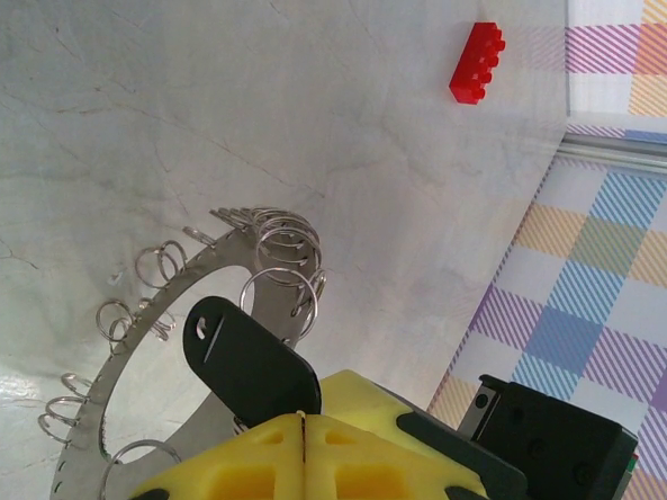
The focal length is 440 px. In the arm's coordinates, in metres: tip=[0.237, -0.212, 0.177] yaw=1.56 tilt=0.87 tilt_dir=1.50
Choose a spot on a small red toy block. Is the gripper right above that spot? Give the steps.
Small red toy block: at (480, 56)
Where the gripper would land: (232, 390)
Error right in the image ~ 0.395 m
Error up in the image ~ 0.054 m
Image right, in the arm's axes = (cos(yaw), sin(yaw)) = (cos(1.56), sin(1.56)) = (0.011, 1.000)
Image up, in the arm's axes = (-sin(yaw), cos(yaw)) = (-1.000, 0.011)
Move = error right * image right + error up * image up = 0.395 * (0.011, 1.000) + 0.054 * (-1.000, 0.011) = (-0.050, 0.396) m
New position = tip + move = (0.237, -0.212) + (-0.050, 0.396) = (0.187, 0.184) m
Distance to move = sqrt((-0.050)**2 + 0.396**2) = 0.399 m
Lined up (within 0.02 m)? 0.399 >= 0.02, so no
